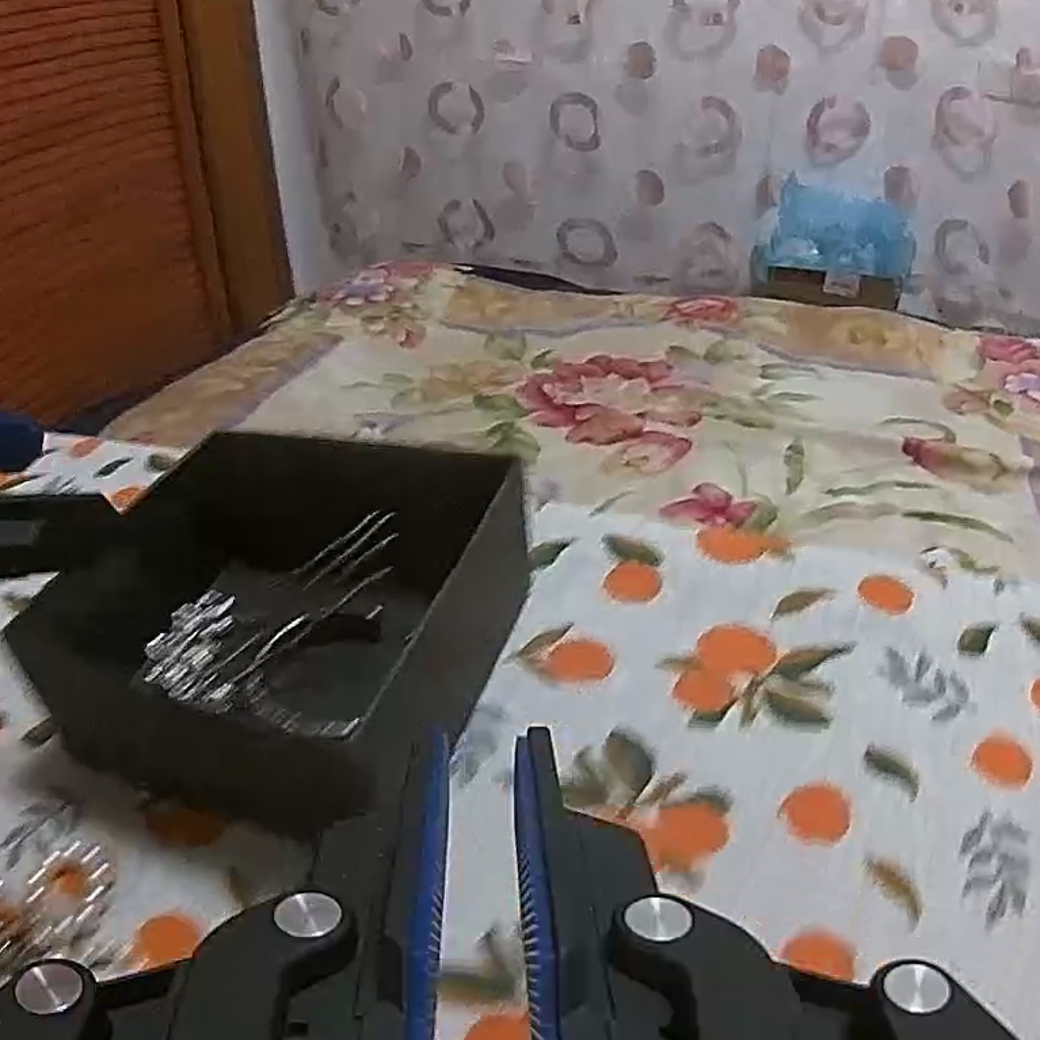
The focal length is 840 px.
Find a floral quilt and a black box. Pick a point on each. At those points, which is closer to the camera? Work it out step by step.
Floral quilt: pixel (768, 427), depth ≈ 100.0 cm
Black box: pixel (248, 507), depth ≈ 31.9 cm
Compare the depths: 31.9 < 100.0
Closer: black box
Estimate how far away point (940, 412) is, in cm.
99.7
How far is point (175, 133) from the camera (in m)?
1.175
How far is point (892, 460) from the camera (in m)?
0.901
